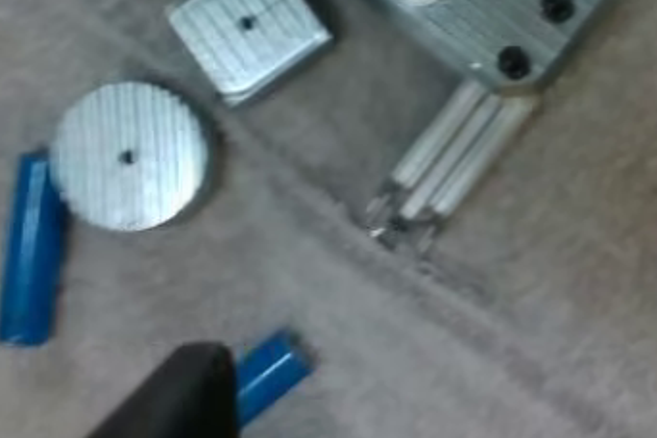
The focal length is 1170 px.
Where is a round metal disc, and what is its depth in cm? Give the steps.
Position in the image: (131, 146)
Opposite edges: (52, 156), (208, 156)
Size in the image = 208 - 52 = 156 px
Actual size: about 5.1 cm
Distance = focal length * actual size / size in the image = 1170 * 5.1 / 156 = 38.2 cm
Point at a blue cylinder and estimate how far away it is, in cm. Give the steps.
Position in the image: (37, 223)
Opposite edges: (22, 344), (45, 155)
Size in the image = sqrt((45 - 22)^2 + (344 - 155)^2) = 190 px
Actual size: about 6.3 cm
Distance = focal length * actual size / size in the image = 1170 * 6.3 / 190 = 38.8 cm
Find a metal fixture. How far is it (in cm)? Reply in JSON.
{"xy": [250, 29], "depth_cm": 38.2}
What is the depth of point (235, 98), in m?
0.38
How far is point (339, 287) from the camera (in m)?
0.40
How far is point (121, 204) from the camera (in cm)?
38.1
